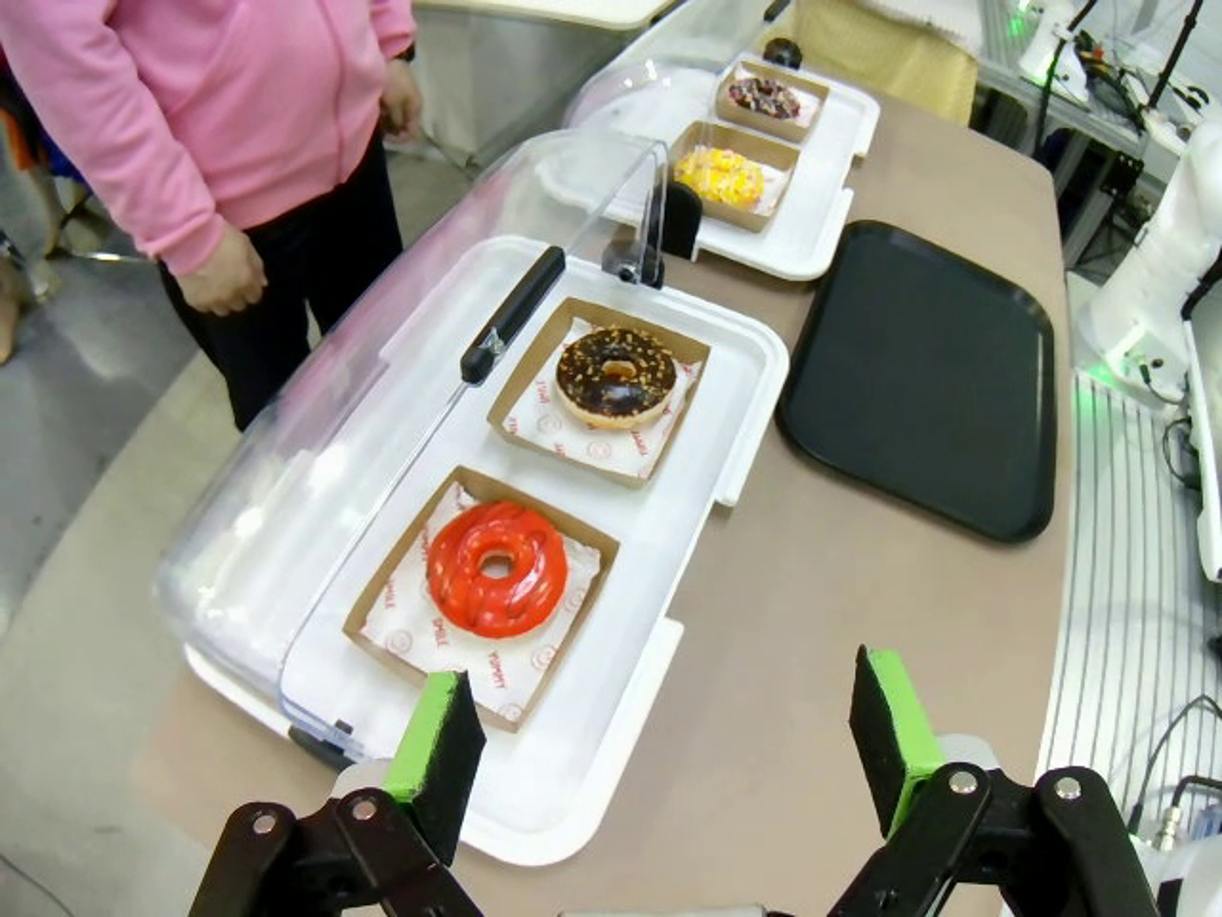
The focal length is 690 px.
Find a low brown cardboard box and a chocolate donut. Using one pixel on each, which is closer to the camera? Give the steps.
Low brown cardboard box: at (766, 151), depth: about 73.3 cm
Chocolate donut: at (617, 371), depth: about 53.4 cm
Comparison: 53.4 < 73.3
Closer: chocolate donut
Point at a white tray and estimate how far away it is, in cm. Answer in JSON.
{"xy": [795, 247], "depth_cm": 66.4}
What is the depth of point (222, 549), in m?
0.278
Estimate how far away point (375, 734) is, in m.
0.402
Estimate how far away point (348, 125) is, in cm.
72.3
